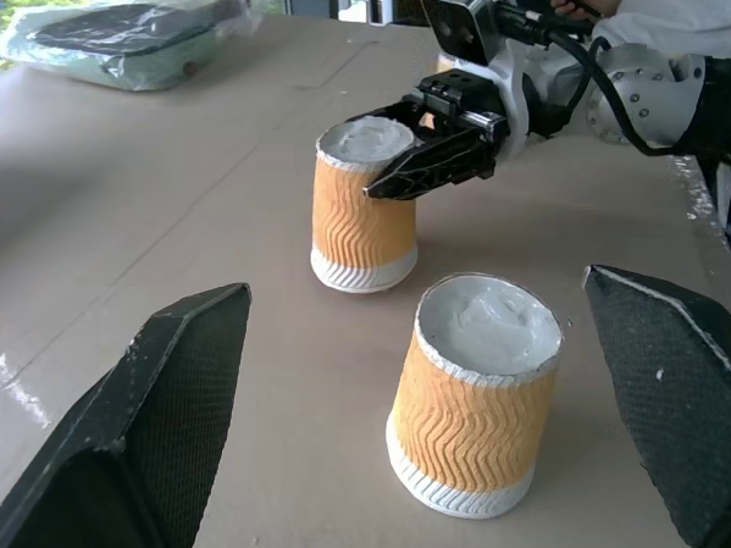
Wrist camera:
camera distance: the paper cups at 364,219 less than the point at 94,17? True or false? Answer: True
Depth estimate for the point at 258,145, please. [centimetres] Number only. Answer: 45.1
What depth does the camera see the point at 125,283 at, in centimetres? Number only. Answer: 31.9
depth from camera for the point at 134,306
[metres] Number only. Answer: 0.303
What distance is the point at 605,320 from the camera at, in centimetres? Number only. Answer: 9.3
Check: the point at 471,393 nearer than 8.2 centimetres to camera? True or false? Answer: False
